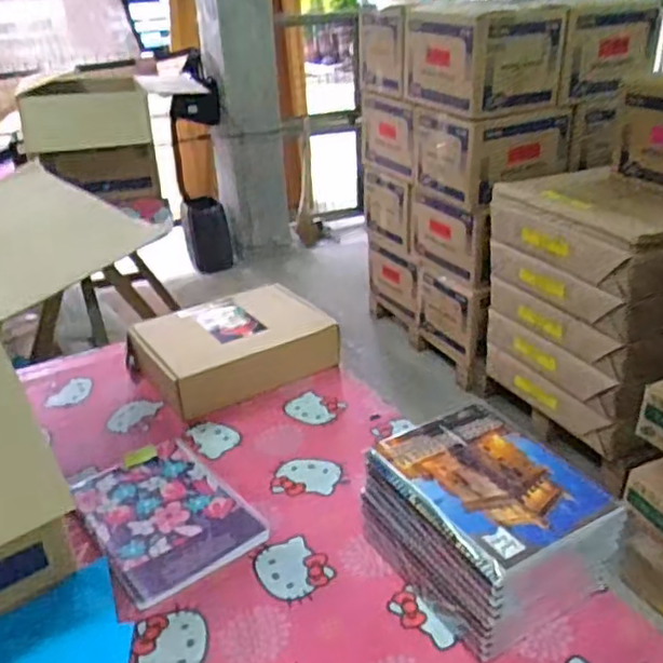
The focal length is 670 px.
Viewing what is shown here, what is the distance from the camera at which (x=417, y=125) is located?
234.5 centimetres

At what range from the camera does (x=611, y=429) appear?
6.144 feet

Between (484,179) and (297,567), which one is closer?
(297,567)

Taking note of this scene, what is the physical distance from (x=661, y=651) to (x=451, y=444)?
25.5 cm

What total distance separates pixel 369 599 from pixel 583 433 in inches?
57.96

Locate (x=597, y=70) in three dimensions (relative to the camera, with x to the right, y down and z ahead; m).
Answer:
(0.823, -0.807, 2.077)

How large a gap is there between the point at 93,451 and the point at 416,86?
70.56 inches

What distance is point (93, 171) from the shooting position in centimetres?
183.3

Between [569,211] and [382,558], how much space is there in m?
1.333

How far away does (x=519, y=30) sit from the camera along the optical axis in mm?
1942

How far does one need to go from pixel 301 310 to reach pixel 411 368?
1.650 metres

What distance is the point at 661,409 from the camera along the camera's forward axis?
1.520m

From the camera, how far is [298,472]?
0.841 meters

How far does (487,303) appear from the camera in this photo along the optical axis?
2272mm

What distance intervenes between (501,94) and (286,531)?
166.2cm

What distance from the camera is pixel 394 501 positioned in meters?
0.654

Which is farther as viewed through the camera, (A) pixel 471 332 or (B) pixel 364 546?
(A) pixel 471 332

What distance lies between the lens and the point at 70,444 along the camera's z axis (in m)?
0.934

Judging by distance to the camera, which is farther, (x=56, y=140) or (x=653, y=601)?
(x=56, y=140)

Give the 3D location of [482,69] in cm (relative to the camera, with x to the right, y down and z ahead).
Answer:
(44.2, -76.8, 196.9)

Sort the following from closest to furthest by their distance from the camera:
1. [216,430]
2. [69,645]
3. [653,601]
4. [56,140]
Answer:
1. [69,645]
2. [216,430]
3. [653,601]
4. [56,140]

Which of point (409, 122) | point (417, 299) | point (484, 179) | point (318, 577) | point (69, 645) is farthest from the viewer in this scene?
point (417, 299)

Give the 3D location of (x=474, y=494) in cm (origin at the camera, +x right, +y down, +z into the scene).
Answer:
(13.2, 15.0, 61.9)
